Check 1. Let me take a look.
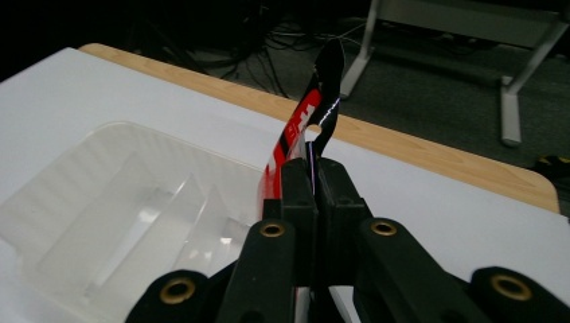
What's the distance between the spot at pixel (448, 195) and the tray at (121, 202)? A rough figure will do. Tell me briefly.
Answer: approx 35 cm
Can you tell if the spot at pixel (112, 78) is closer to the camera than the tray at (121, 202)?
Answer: no
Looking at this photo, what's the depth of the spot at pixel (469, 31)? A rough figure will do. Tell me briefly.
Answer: Somewhere near 141 cm.
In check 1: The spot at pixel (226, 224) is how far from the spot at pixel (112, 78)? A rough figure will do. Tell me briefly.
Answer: 33 cm or so.
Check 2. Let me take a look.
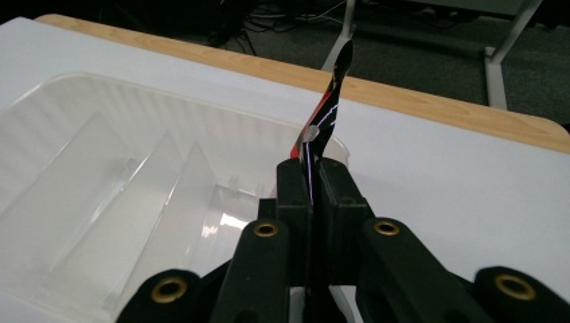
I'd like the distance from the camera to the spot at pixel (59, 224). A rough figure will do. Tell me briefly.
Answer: I'd estimate 23 cm.
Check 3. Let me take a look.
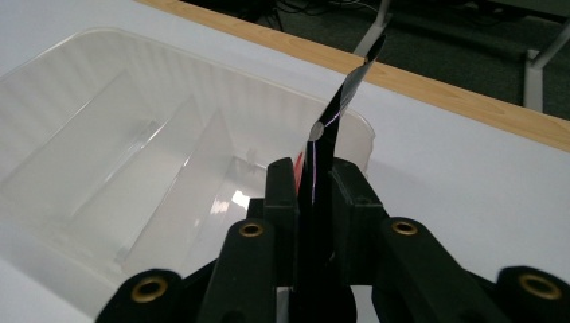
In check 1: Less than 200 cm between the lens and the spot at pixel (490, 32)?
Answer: yes
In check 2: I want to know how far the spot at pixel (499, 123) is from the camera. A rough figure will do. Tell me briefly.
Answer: Somewhere near 35 cm.
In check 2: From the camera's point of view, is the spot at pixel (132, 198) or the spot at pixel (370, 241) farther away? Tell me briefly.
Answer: Farther: the spot at pixel (132, 198)
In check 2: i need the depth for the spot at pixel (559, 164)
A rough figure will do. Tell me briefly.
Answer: It's roughly 29 cm from the lens.
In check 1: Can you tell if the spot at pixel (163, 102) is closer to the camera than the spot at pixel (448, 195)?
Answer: no
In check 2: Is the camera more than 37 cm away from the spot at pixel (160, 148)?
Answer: no
